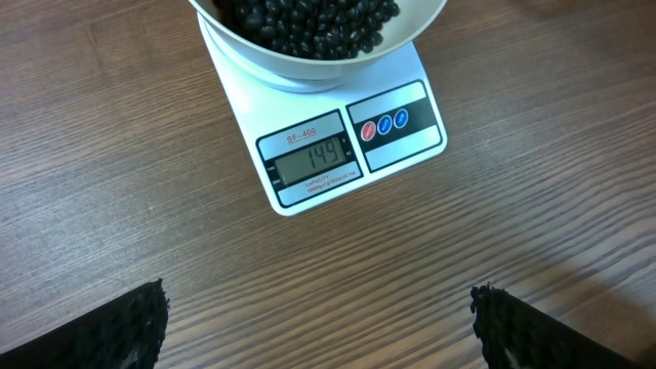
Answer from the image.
Pushing the bowl at (288, 65) to the scale at (335, 132) moves it, in depth from the camera, farther
The way the bowl at (288, 65) must go, vertically in the frame, to land at the scale at (335, 132) is down.
In image terms, the vertical direction the bowl at (288, 65) must move to reach the display is down.
